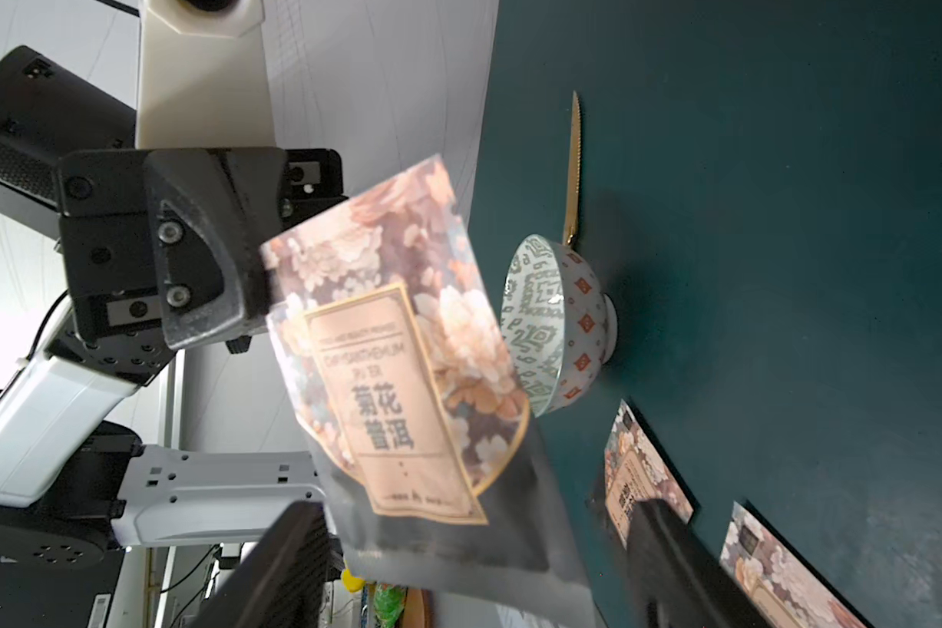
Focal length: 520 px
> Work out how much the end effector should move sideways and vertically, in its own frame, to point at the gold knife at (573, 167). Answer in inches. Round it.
3in right / 2in down
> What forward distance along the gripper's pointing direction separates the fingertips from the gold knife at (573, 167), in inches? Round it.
13in
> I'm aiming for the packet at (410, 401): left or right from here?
Left
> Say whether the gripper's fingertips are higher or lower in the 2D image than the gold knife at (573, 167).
Lower
